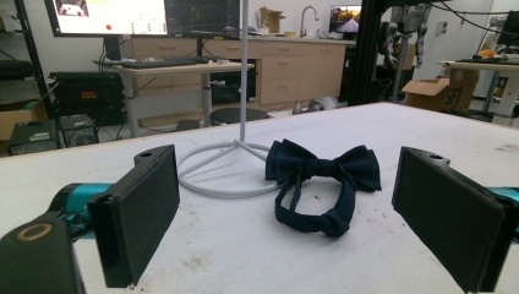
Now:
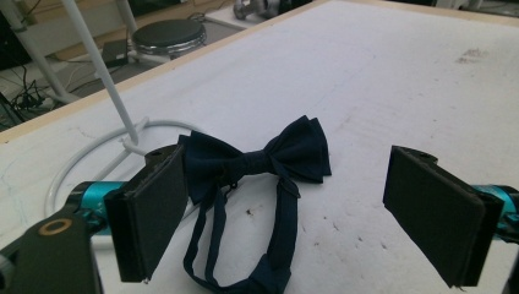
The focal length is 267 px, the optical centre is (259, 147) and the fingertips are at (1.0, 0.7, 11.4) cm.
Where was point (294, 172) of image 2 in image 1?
[353, 179]
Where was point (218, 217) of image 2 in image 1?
[297, 193]
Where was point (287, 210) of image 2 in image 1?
[348, 191]
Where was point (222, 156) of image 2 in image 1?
[303, 157]
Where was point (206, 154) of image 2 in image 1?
[292, 154]
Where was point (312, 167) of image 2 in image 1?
[367, 180]
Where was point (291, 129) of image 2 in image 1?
[354, 151]
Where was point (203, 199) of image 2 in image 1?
[287, 180]
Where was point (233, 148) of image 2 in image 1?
[311, 154]
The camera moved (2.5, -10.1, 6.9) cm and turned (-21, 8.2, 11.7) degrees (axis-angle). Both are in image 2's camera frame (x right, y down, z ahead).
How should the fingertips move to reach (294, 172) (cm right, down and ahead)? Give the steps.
In image 1: (353, 179)
Lens distortion: small
Without the rotation = (353, 179) rotated by (21, -8.2, -11.7) degrees = (309, 65)
Shift in y = 65 - 172 = -107 px
Pixels from centre = 65 - 147 = -82 px
Depth = (focal length × move down - pixels from centre × move ahead) / shift = (267 × (-10.1) - (-82) × 6.9) / (-107) = (-2696.7 - (-565.8)) / (-107) = -2130.9 / (-107) = 19.9 cm
Right of the camera = (x - centre x) × depth / focal length = (294 - 259) × 19.9 / 267 = 2.6 cm
Down from the camera = (y - centre y) × depth / focal length = (172 - 147) × 19.9 / 267 = 1.9 cm
Offset = (right, down, depth) - fingertips = (2.6, 1.9, 19.9) - (1.0, 0.7, 11.4) = (1.6, 1.2, 8.5) cm
Would closing now pinch that exact spot? no
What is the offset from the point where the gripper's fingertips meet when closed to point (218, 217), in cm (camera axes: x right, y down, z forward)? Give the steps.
In image 1: (297, 193)
Lens distortion: small
Without the rotation = (297, 193) rotated by (21, -8.2, -11.7) degrees = (257, 90)
Shift in y = 90 - 217 = -127 px
Pixels from centre = 90 - 147 = -57 px
Depth = (focal length × move down - pixels from centre × move ahead) / shift = (267 × (-10.1) - (-57) × 6.9) / (-127) = (-2696.7 - (-393.3)) / (-127) = -2303.4 / (-127) = 18.1 cm
Right of the camera = (x - centre x) × depth / focal length = (218 - 259) × 18.1 / 267 = -2.8 cm
Down from the camera = (y - centre y) × depth / focal length = (217 - 147) × 18.1 / 267 = 4.7 cm
Offset = (right, down, depth) - fingertips = (-2.8, 4.7, 18.1) - (1.0, 0.7, 11.4) = (-3.8, 4.0, 6.7) cm
Would closing now pinch that exact spot? no
